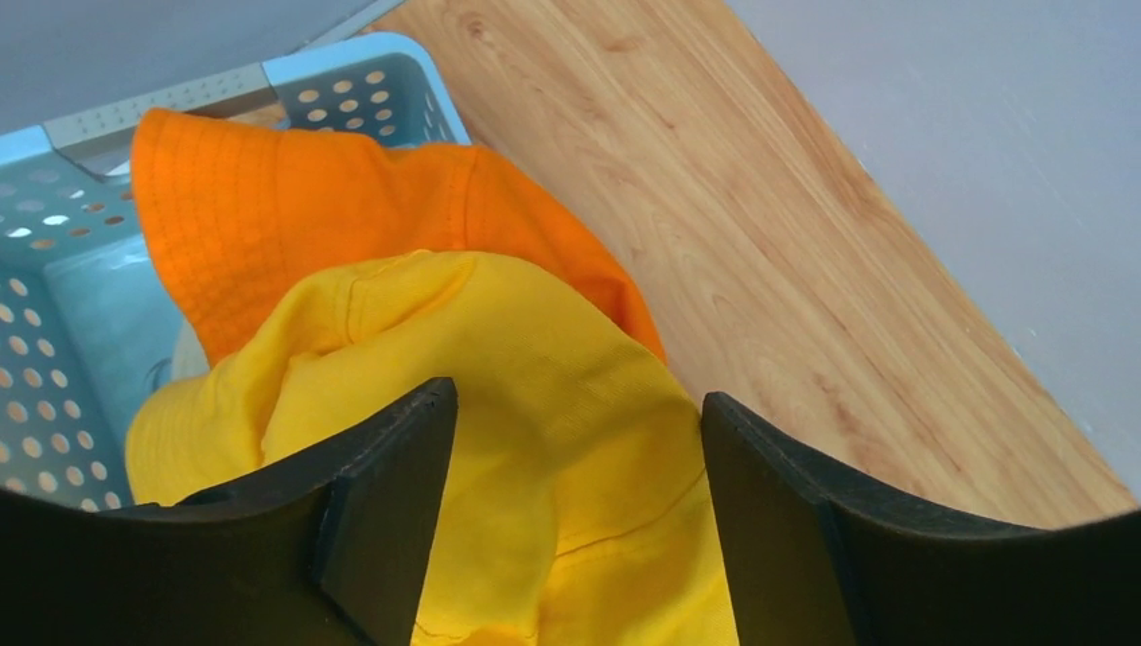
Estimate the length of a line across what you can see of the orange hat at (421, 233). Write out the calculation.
Real size ≈ 16.1 cm
Edges: (145, 237), (589, 232)
Apparent size = √((589 − 145)² + (237 − 232)²) = 444 px
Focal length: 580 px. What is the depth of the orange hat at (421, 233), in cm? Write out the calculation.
Depth = focal length × real size / apparent size = 580 × 16.1 / 444 = 21.0 cm
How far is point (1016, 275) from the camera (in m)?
0.365
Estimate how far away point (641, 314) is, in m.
0.212
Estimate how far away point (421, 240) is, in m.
0.199
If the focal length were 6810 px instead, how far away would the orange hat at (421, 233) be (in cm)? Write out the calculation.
Depth = focal length × real size / apparent size = 6810 × 16.1 / 444 = 246.9 cm
